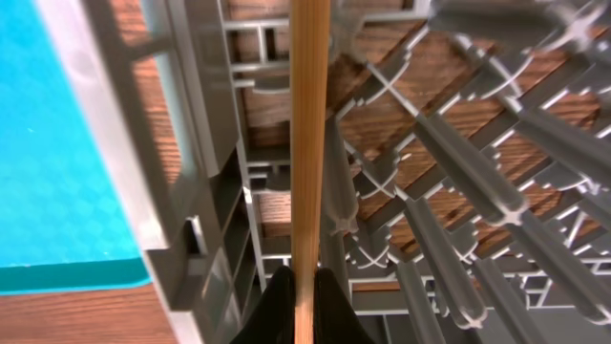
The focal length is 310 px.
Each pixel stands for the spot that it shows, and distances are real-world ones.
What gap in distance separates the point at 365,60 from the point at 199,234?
111mm

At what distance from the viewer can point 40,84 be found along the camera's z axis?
0.542 ft

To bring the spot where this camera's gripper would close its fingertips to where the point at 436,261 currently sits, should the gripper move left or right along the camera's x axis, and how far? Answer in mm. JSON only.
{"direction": "right", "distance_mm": 66}

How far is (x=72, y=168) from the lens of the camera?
0.624 feet

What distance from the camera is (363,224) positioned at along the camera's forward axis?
20.7cm

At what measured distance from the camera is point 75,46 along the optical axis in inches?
2.59

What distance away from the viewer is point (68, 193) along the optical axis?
0.199 meters

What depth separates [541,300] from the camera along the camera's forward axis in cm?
23.1

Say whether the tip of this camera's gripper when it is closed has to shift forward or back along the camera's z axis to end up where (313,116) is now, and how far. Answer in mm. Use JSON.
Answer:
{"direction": "back", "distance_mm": 28}

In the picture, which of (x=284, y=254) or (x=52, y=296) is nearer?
(x=284, y=254)

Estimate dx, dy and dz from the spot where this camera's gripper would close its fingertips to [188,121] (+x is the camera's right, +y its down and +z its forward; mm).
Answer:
(-41, -52, 16)

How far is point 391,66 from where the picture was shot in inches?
5.91

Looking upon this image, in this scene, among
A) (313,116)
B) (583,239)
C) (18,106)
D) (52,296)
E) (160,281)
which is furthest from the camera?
(52,296)

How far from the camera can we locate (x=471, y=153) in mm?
125

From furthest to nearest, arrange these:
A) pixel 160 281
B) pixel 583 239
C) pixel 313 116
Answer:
pixel 583 239 > pixel 160 281 > pixel 313 116

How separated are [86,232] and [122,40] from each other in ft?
0.636

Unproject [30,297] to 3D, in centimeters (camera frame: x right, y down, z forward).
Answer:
(-22.6, 10.5, 25.5)

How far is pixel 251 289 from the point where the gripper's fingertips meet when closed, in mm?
119

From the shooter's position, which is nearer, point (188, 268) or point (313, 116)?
point (313, 116)

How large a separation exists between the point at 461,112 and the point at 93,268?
270 mm

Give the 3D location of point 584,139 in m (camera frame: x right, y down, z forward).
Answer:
(0.125, -0.014, 0.135)

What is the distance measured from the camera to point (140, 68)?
16.1cm

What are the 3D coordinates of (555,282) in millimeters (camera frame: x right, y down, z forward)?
(121, 53, 147)

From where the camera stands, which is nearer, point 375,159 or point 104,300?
point 375,159

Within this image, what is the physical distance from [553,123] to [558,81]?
24 mm

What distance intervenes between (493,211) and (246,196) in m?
0.121

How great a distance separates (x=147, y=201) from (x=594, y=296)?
0.178 metres
